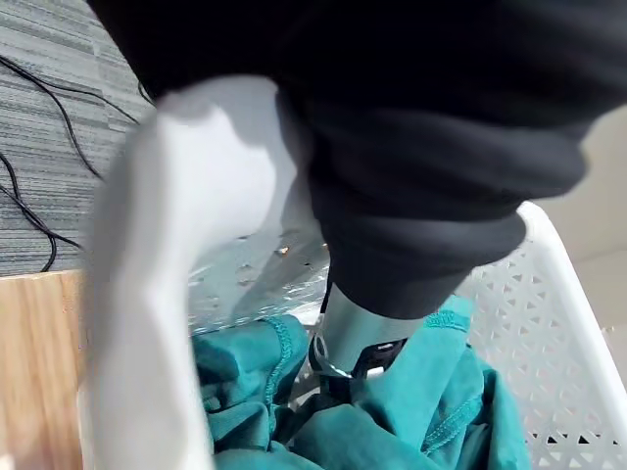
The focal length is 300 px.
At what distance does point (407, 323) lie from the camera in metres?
0.075

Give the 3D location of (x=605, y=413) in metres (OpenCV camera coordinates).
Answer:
(0.158, 0.094, 0.161)

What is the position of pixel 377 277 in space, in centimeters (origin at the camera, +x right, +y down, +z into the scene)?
(1.2, 0.7, 6.3)

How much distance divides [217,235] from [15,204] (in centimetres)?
70.8

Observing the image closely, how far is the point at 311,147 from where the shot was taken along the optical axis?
67 mm

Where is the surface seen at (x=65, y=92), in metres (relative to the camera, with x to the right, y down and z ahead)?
(-0.578, -0.344, 0.662)

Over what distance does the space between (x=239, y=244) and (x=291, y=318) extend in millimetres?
83

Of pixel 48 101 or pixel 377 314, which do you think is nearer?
pixel 377 314

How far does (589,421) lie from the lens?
0.169 metres

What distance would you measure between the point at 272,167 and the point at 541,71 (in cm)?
4.8

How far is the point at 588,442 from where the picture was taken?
0.543 ft

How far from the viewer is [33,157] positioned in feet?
1.888

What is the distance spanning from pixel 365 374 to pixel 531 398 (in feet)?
0.607

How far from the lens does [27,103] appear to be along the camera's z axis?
60.2cm

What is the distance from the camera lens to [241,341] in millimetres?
116

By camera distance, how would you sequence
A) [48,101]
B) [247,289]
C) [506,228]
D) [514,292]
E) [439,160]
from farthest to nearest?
[48,101] → [514,292] → [247,289] → [506,228] → [439,160]

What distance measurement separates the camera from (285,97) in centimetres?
6.4

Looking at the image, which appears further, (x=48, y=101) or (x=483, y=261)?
(x=48, y=101)

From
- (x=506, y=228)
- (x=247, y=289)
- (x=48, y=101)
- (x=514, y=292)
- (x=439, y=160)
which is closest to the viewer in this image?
(x=439, y=160)

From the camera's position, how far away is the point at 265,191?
6.6cm

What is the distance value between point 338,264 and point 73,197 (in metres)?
0.738

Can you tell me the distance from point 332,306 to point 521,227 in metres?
0.049

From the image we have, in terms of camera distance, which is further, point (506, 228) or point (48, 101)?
point (48, 101)
